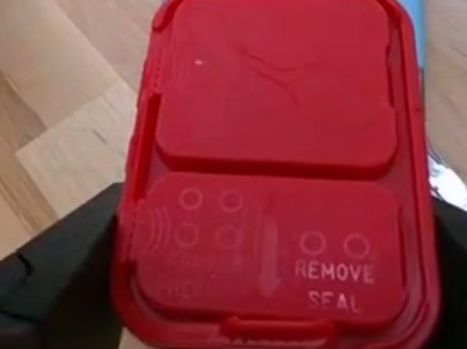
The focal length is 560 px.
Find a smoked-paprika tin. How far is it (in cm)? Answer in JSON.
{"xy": [272, 136], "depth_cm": 8.7}
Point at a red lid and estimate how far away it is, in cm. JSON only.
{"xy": [144, 289], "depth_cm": 7.8}
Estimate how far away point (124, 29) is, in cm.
20.5
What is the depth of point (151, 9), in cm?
20.8
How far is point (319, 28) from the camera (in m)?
0.096
